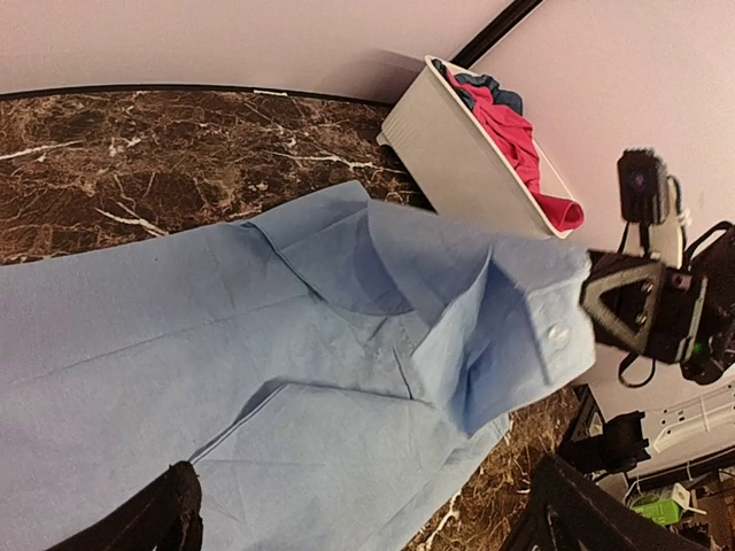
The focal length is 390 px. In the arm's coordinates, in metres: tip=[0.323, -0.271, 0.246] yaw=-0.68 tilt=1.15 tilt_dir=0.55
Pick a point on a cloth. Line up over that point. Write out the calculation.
Cloth: pixel (230, 344)
Where the gripper would land: (185, 495)
Error right in the picture ≈ 0.020 m
Error up in the picture ≈ 0.132 m
Picture right, in the arm's axes = (cos(yaw), sin(yaw)) = (cos(-0.68), sin(-0.68)) = (0.778, -0.629)
Picture up, in the arm's axes = (-sin(yaw), cos(yaw)) = (0.629, 0.778)
Move = error right · picture right + error up · picture up = 0.020 · (0.778, -0.629) + 0.132 · (0.629, 0.778) = (0.099, 0.090) m
Target = tip + move = (0.323, -0.271) + (0.099, 0.090) = (0.422, -0.181) m
Length of the move = √(0.099² + 0.090²) = 0.134 m
Lined up already (within 0.02 m)? 0.134 ≥ 0.02, so no
